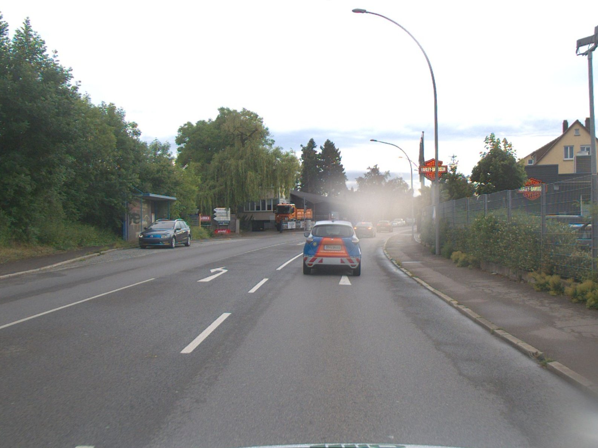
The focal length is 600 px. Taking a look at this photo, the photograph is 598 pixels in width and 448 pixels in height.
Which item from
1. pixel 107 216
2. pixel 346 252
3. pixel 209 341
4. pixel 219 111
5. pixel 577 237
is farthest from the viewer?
pixel 219 111

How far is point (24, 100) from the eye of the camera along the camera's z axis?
78.3 ft

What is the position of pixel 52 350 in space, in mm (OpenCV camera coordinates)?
(-2924, 1433, 7317)

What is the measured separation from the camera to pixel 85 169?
33388mm

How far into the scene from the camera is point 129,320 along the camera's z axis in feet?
30.0

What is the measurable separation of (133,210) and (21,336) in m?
30.0

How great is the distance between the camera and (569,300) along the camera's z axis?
1050 centimetres

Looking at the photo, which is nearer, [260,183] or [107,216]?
[107,216]

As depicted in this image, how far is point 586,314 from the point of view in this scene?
355 inches

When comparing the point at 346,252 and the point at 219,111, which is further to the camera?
the point at 219,111

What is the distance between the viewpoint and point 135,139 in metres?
39.9

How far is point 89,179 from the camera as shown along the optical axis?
3428 centimetres

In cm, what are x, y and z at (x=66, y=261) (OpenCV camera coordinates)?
(-813, 125, 2154)

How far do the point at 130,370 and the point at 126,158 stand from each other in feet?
106

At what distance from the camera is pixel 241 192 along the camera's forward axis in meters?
68.8

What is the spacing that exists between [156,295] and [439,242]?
16.0 metres

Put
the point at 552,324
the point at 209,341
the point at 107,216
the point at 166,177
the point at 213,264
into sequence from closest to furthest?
the point at 209,341 → the point at 552,324 → the point at 213,264 → the point at 107,216 → the point at 166,177

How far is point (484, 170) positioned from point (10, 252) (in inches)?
777

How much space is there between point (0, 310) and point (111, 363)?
501 cm

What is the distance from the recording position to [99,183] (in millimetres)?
35375

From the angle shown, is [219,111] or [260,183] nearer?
[260,183]

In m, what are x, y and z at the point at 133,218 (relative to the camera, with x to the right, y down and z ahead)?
(-9.88, -0.29, 36.55)

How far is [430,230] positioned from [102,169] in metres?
19.4
